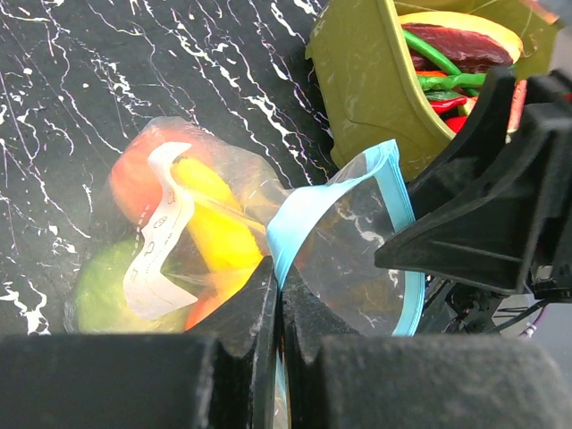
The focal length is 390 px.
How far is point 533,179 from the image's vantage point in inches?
6.98

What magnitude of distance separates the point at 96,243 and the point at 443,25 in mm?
541

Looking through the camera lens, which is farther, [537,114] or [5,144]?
[5,144]

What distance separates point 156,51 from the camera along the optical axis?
42.0cm

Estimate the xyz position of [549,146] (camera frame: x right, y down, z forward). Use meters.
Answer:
(0.112, -0.029, 0.164)

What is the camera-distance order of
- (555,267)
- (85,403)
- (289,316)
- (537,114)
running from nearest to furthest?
(85,403)
(289,316)
(537,114)
(555,267)

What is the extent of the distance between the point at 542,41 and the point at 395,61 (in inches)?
15.15

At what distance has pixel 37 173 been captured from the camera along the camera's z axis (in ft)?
1.11

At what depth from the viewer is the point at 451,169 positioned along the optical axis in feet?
0.77

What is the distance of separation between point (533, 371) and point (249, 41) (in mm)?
507

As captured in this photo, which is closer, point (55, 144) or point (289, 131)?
point (55, 144)

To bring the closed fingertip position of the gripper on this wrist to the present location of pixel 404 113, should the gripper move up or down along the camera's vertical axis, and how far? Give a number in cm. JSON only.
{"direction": "up", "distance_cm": 11.4}

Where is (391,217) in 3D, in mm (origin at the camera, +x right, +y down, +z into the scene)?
(60, 2, 220)

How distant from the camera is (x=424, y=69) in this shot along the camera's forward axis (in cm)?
54.3

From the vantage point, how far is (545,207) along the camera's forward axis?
0.18m

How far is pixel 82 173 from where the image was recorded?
35.5 cm

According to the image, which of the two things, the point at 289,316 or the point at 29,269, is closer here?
the point at 289,316

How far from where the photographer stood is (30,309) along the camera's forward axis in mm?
310

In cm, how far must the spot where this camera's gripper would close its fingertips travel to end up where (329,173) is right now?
34.6

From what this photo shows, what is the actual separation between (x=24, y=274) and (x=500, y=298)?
580mm

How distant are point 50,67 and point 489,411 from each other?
442 mm

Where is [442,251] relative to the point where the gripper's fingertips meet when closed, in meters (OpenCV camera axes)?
(0.090, 0.001, 0.066)

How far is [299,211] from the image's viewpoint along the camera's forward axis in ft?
0.42

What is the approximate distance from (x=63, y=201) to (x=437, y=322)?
0.46 meters

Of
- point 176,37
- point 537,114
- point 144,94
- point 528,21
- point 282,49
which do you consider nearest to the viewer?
point 537,114

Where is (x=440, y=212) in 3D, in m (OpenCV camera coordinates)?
(0.083, -0.001, 0.207)

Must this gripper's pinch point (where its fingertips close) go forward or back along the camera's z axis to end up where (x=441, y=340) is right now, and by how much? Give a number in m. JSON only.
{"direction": "back", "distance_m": 0.115}
